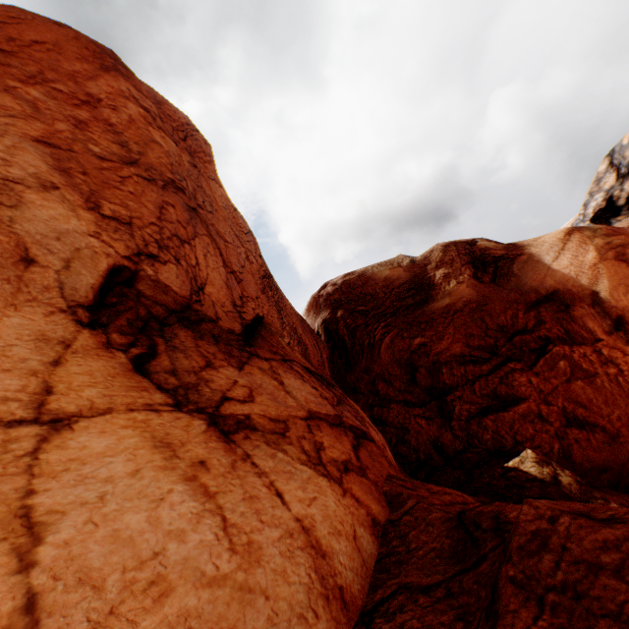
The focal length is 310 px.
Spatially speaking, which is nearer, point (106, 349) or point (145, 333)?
point (106, 349)

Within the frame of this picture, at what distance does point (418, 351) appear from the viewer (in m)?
13.7

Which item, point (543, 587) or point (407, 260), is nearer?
point (543, 587)

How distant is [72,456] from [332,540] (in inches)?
102

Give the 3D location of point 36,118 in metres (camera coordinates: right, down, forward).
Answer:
(-5.13, -3.62, 5.81)

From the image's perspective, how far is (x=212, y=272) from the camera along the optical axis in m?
7.50

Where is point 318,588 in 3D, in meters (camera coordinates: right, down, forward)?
(0.04, 2.45, 2.82)

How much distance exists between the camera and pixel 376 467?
16.9 ft

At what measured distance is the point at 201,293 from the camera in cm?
674

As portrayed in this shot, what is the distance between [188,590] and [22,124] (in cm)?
744

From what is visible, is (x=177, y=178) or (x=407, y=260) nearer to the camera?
(x=177, y=178)

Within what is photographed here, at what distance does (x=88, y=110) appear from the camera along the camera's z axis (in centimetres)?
695

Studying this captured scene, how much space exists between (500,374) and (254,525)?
11.8 meters

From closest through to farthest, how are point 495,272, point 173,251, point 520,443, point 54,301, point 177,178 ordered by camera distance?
point 54,301 < point 173,251 < point 177,178 < point 520,443 < point 495,272

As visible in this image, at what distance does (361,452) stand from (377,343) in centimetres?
990

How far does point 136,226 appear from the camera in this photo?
5.77 meters

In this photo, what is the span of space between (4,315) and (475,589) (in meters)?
5.23

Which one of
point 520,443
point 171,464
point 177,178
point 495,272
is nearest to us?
point 171,464

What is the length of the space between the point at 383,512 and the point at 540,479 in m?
7.62

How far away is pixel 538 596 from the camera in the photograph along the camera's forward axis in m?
1.83

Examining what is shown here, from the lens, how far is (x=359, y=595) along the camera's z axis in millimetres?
3043

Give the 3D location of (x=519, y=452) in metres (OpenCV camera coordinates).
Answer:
(6.52, 4.39, 10.01)

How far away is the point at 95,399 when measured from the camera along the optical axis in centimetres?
331
